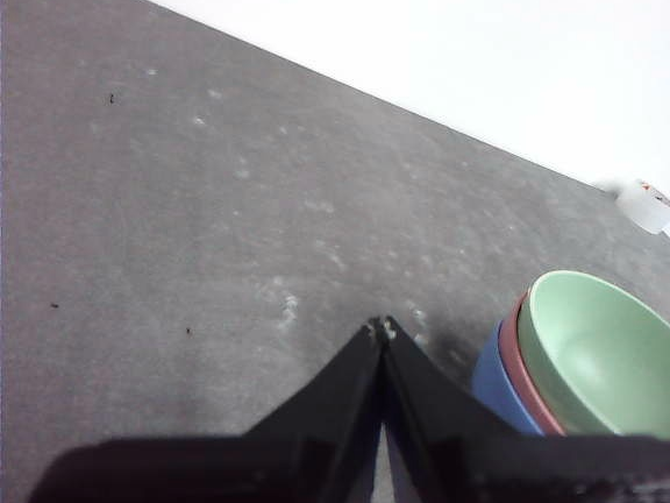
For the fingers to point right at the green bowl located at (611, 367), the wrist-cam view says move down.
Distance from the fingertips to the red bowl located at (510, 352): 228 mm.
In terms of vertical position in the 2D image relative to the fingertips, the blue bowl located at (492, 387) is further down.
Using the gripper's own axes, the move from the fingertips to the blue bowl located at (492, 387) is 73 mm to the right, 147 mm down and 172 mm forward.
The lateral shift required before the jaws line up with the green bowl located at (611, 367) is 178 mm to the right.
